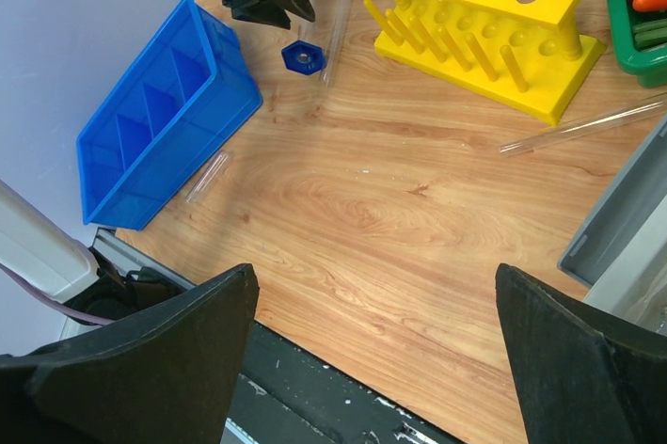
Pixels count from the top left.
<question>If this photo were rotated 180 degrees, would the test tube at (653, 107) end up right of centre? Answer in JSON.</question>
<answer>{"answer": "no"}</answer>
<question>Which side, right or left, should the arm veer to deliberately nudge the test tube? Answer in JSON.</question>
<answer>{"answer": "right"}</answer>
